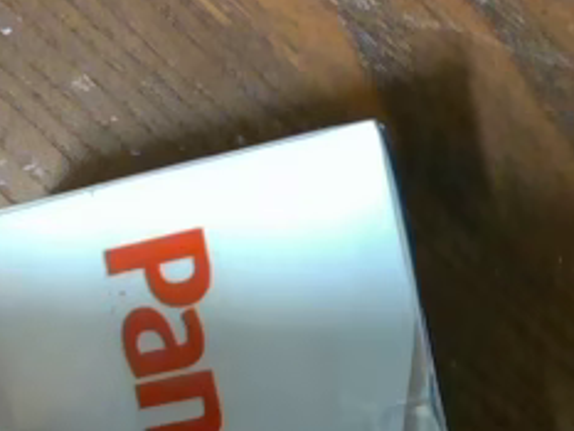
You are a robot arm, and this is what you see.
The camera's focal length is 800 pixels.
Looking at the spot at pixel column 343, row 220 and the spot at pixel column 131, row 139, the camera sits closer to the spot at pixel column 343, row 220.
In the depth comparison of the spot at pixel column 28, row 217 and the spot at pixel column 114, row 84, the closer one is the spot at pixel column 28, row 217.
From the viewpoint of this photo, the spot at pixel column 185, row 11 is 11 centimetres away.
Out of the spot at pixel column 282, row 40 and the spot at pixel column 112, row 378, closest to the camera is the spot at pixel column 112, row 378.
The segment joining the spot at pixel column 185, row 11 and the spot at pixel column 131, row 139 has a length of 2 centimetres.
